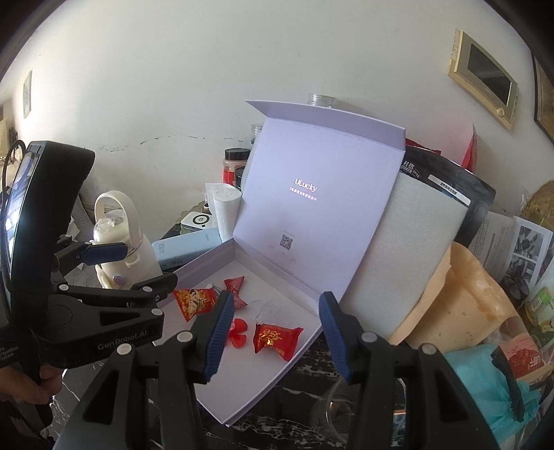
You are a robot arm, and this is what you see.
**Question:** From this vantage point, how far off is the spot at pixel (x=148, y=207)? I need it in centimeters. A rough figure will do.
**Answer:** 68 centimeters

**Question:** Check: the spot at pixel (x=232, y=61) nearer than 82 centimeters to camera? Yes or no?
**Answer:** yes

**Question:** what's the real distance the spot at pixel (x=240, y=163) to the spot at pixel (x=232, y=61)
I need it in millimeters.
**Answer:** 256 millimeters

